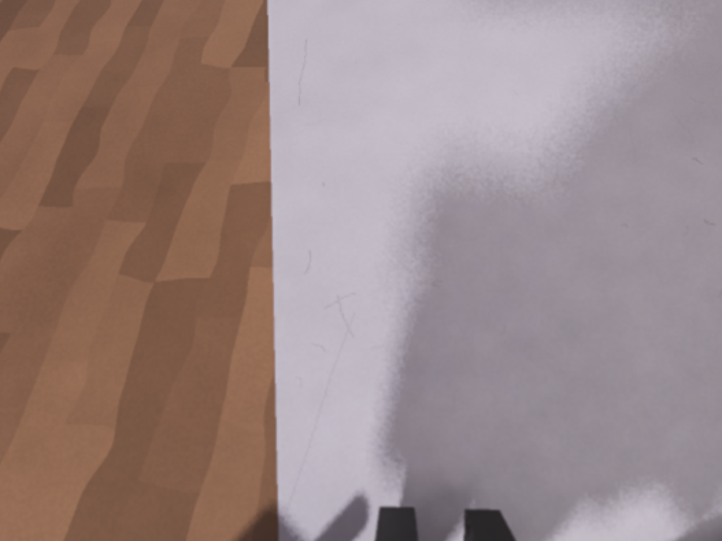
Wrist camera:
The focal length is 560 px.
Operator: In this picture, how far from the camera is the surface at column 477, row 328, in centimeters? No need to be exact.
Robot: Roughly 11cm
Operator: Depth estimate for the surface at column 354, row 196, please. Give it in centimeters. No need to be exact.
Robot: Roughly 13cm
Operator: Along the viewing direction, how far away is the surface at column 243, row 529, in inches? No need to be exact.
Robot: Roughly 4in
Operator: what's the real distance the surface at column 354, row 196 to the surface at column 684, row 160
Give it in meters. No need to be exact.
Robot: Roughly 0.08m
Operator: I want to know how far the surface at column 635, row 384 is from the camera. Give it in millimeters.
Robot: Roughly 102mm
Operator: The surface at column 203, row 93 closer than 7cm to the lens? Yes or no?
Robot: No
